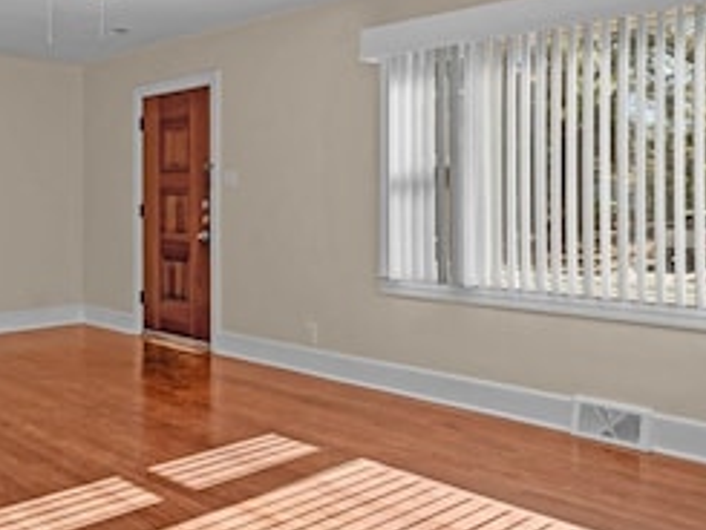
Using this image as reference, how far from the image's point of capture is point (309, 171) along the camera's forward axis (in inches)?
223

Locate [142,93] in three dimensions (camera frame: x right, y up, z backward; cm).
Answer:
(-187, 152, -685)

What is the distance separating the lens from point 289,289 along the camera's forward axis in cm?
584

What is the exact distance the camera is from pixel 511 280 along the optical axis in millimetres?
4651

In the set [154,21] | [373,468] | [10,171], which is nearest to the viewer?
[373,468]

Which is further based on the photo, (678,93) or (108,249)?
(108,249)

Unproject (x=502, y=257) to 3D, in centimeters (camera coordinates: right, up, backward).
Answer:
(80, 6, -467)

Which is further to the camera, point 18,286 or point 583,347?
point 18,286

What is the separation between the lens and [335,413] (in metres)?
4.70

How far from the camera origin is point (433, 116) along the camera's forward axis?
4.89m

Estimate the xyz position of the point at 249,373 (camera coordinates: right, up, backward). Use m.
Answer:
(-0.74, -0.73, -5.64)

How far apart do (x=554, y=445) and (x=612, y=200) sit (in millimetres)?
1231

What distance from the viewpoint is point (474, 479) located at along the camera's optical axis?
12.2 feet

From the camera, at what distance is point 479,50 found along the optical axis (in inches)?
182

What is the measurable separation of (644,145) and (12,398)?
3.74m

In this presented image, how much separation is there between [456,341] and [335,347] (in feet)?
3.23

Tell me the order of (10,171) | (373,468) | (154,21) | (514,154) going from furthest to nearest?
(10,171) → (154,21) → (514,154) → (373,468)

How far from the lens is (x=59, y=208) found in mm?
7405

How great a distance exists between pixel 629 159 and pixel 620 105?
0.88 ft

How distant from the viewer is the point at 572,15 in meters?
4.15

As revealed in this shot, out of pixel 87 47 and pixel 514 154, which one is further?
pixel 87 47

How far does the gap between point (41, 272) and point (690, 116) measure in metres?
5.64

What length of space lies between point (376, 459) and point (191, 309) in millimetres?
3119
